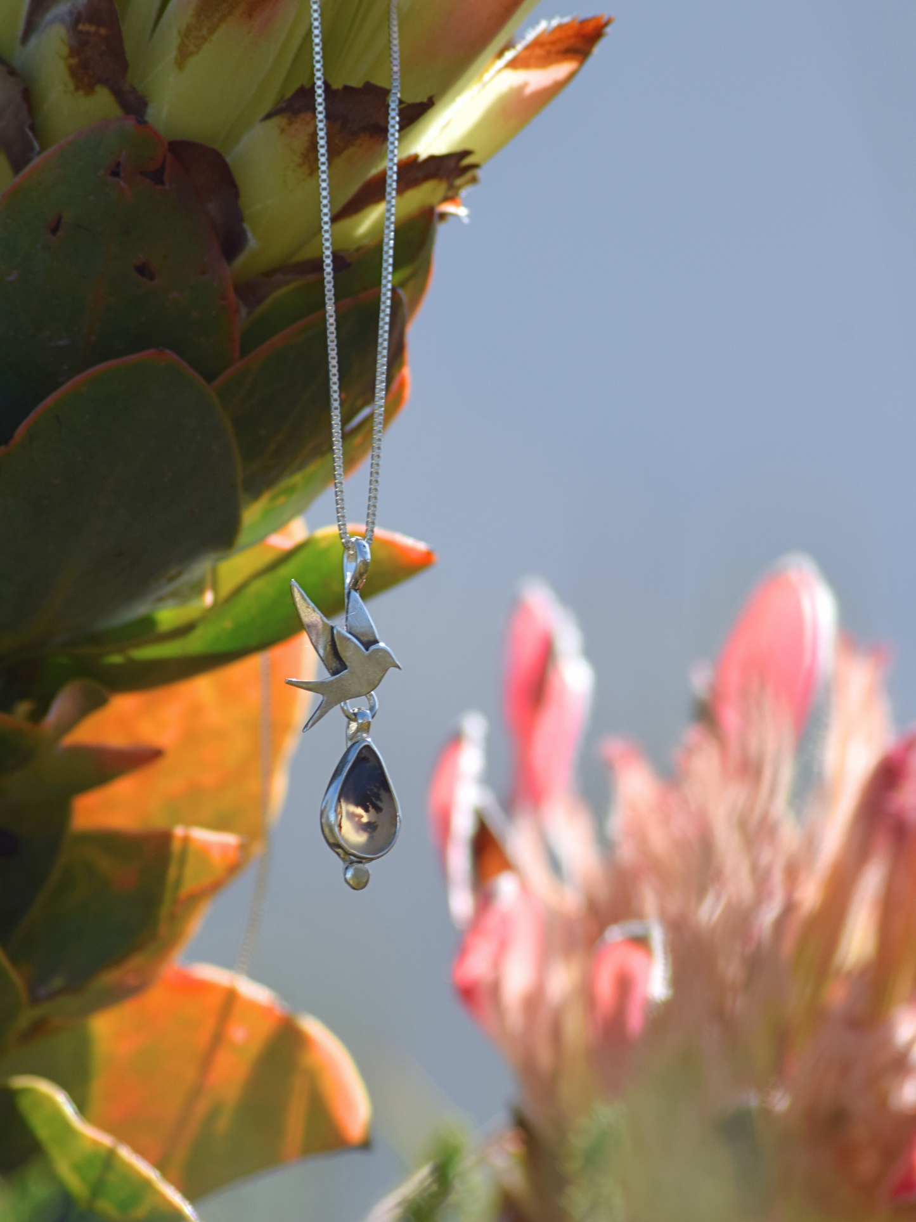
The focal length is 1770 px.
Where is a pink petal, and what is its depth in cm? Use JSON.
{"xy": [545, 697], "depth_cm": 29.6}
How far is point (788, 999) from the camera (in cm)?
26.0
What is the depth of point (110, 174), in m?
0.18
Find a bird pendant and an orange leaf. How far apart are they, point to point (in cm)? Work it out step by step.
Bird pendant: pixel (342, 652), depth ≈ 22.4 cm
Orange leaf: pixel (201, 748), depth ≈ 24.5 cm
Gap in the image plane ≈ 2.5 cm
Depth gap = 24.5 - 22.4 = 2.1 cm
Straight-line distance = sqrt(gap in the image plane^2 + depth gap^2) = sqrt(2.5^2 + 2.1^2) = 3.3 cm
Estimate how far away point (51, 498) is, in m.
0.19
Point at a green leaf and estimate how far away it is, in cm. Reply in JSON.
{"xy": [242, 615], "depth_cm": 22.0}
